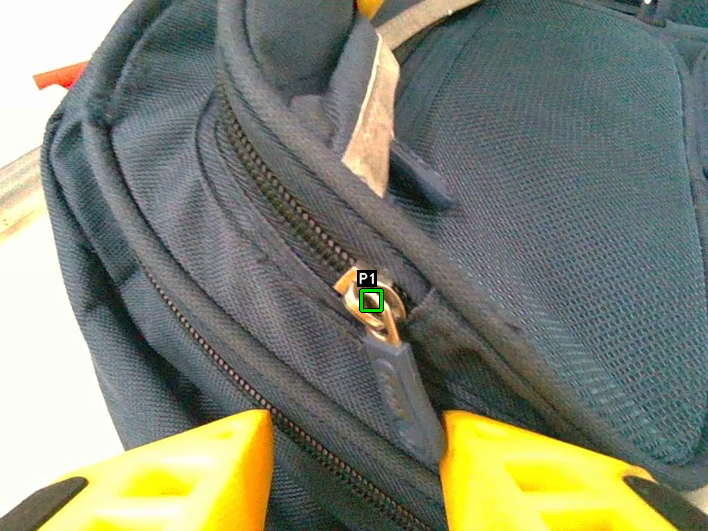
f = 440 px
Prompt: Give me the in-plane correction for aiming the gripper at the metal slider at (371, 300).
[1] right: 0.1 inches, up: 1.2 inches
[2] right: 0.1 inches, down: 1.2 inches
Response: 1

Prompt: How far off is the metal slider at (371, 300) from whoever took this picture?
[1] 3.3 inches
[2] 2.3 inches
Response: 1

